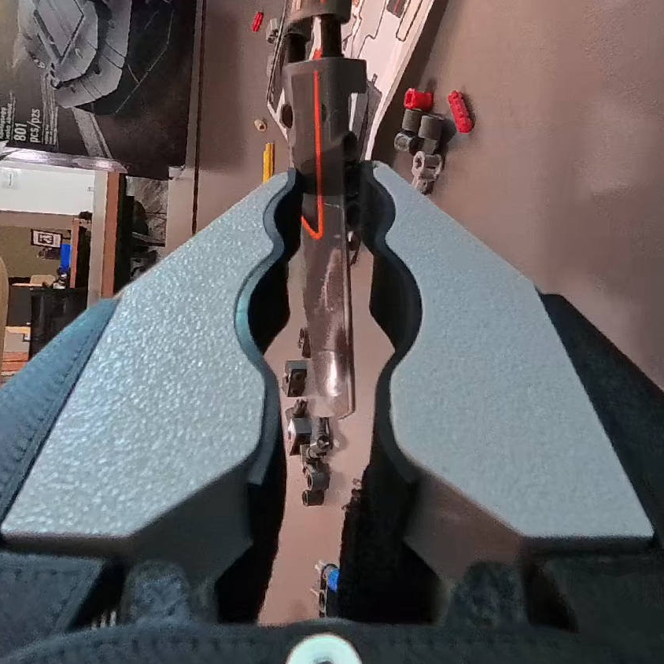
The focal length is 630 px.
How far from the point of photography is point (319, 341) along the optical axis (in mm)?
157

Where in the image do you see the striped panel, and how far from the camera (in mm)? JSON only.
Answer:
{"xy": [322, 130], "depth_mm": 138}

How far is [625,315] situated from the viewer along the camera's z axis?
146 millimetres

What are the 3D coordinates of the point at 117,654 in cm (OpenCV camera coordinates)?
(-1.7, 2.5, 5.5)

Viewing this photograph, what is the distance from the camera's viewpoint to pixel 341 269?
0.483 ft

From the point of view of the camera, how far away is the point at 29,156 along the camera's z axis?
616mm

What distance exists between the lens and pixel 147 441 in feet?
0.246

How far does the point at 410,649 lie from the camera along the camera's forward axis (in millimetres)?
55

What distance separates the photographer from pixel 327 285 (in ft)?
0.492

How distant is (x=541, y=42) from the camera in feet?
0.546
